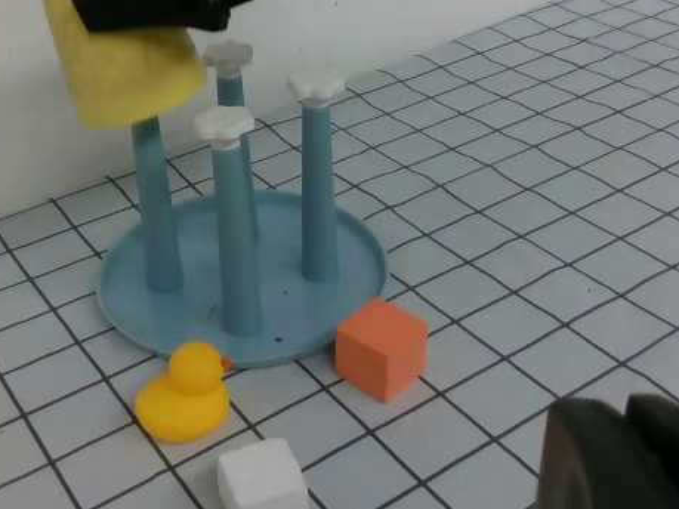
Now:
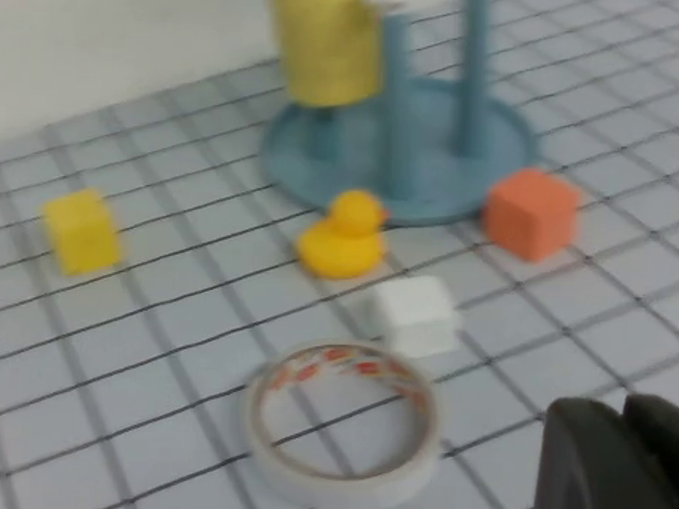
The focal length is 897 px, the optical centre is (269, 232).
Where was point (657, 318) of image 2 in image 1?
[517, 460]
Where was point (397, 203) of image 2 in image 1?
[244, 341]
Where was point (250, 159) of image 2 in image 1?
[85, 298]
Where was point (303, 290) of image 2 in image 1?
[141, 461]
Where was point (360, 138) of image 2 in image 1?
[204, 266]
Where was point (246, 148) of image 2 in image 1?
[80, 286]
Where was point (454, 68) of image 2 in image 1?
[301, 180]
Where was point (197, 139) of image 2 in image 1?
[24, 280]
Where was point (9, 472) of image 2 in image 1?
out of view
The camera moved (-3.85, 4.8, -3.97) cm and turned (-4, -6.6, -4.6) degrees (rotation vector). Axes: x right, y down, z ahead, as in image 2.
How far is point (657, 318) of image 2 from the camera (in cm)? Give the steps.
In image 1: (517, 460)
Lens distortion: small
With the camera's turn undone = (517, 460) rotated by (4, 6.6, 4.6) degrees = (610, 425)
Parallax in y = 425 - 318 = 107 px
Pixels from centre = 425 - 232 = 193 px
Depth = (focal length * move down - pixels from centre * move ahead) / parallax = (897 * 4.8 - 193 * (-3.97)) / 107 = (4305.6 - (-766.21)) / 107 = 5071.81 / 107 = 47.4 cm
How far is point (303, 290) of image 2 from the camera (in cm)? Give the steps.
In image 1: (141, 461)
Lens distortion: small
With the camera's turn undone = (141, 461) rotated by (4, 6.6, 4.6) degrees = (231, 387)
Parallax in y = 387 - 290 = 97 px
Pixels from centre = 387 - 232 = 155 px
Depth = (focal length * move down - pixels from centre * move ahead) / parallax = (897 * 4.8 - 155 * (-3.97)) / 97 = (4305.6 - (-615.35)) / 97 = 4920.95 / 97 = 50.7 cm
